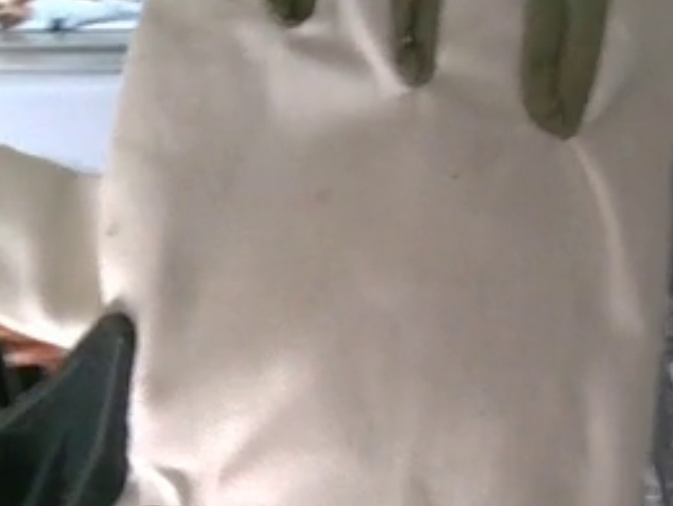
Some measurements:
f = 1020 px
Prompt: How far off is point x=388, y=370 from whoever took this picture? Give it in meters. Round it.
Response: 0.21 m

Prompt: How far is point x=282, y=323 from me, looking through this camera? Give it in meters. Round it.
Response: 0.22 m

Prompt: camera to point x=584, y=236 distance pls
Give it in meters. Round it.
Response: 0.21 m

